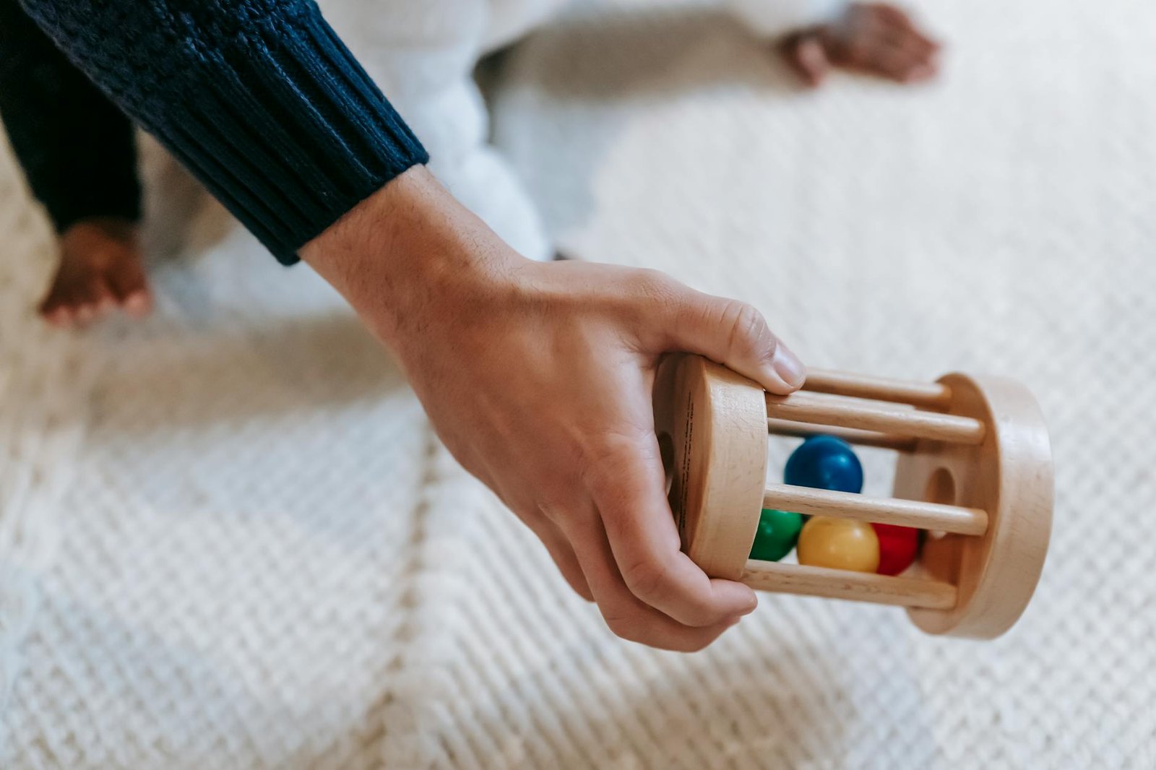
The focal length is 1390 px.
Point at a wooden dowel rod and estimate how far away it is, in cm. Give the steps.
Pixel: (876, 510)
Edge pixels: (763, 494), (985, 524)
Size in pixels = √((985 - 763)² + (524 - 494)²) = 224 px
Real size ≈ 7.8 cm
Distance = focal length × real size / size in pixels = 1390 × 7.8 / 224 = 48.4 cm
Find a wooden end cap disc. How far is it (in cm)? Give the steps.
Pixel: (992, 492)
Edge pixels: (976, 637), (994, 378)
Size in pixels = √((994 - 976)² + (637 - 378)²) = 260 px
Real size ≈ 9.3 cm
Distance = focal length × real size / size in pixels = 1390 × 9.3 / 260 = 49.7 cm
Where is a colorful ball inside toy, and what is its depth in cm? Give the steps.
Pixel: (824, 465)
Edge pixels: (787, 460), (863, 471)
Size in pixels = √((863 - 787)² + (471 - 460)²) = 77 px
Real size ≈ 2.9 cm
Distance = focal length × real size / size in pixels = 1390 × 2.9 / 77 = 52.4 cm
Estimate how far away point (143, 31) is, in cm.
47.0
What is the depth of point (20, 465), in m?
0.64
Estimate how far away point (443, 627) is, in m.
0.60
